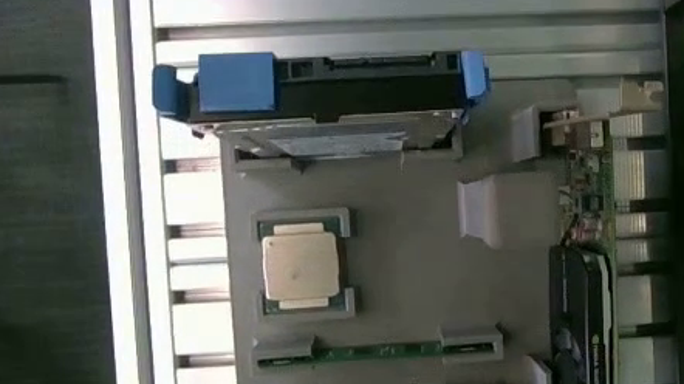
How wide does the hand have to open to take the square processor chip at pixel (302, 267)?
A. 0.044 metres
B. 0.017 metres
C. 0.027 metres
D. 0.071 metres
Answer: A. 0.044 metres
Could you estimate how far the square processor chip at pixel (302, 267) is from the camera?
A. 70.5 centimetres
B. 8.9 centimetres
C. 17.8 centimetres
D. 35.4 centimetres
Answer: D. 35.4 centimetres
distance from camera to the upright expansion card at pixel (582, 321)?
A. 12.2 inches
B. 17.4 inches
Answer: A. 12.2 inches
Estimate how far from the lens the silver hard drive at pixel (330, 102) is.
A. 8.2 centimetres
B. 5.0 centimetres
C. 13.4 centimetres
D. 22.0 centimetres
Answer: D. 22.0 centimetres
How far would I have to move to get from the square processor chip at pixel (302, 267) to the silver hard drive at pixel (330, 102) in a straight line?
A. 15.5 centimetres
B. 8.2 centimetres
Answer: A. 15.5 centimetres
